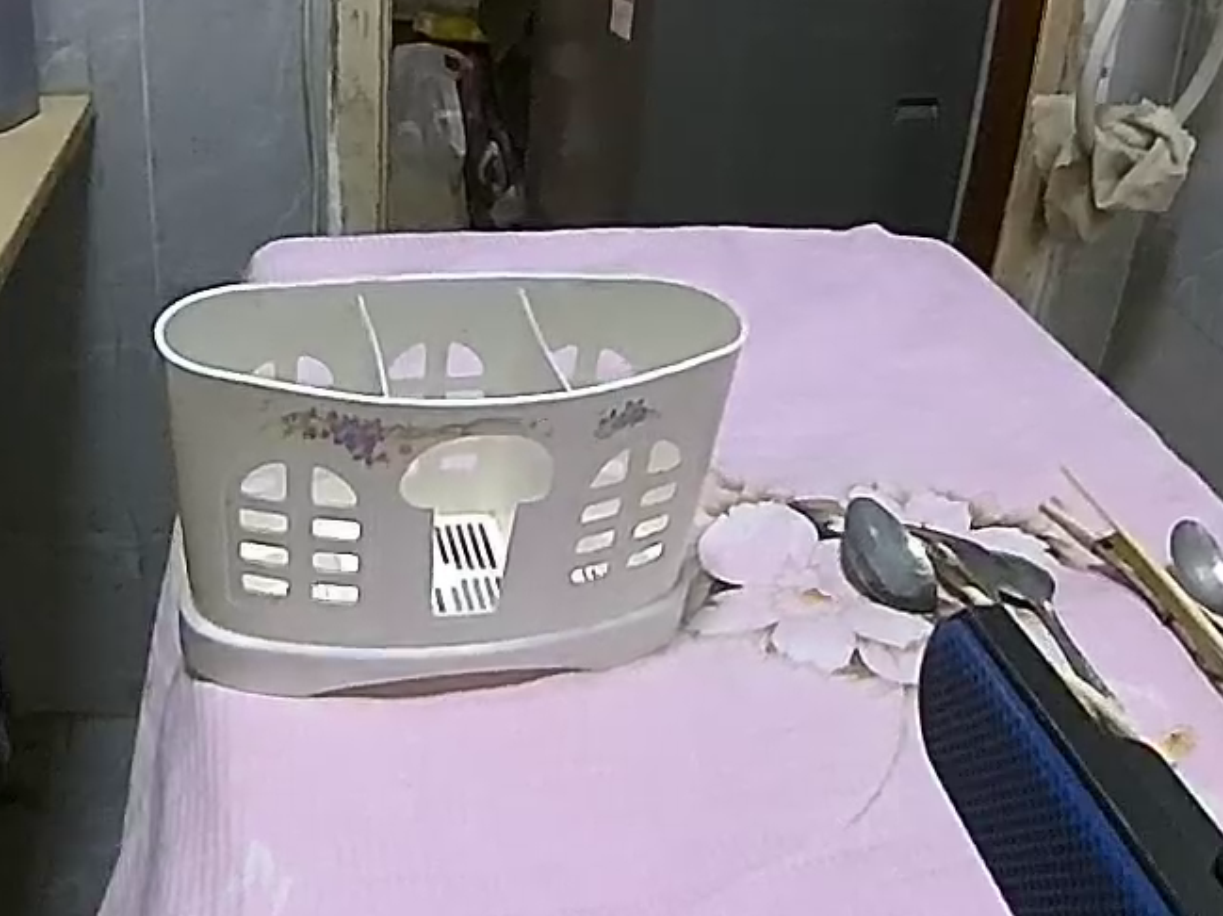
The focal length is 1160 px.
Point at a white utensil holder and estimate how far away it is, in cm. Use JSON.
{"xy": [419, 475], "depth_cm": 34.3}
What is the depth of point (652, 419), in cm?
35.8
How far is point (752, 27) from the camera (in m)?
1.37
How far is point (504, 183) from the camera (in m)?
2.03
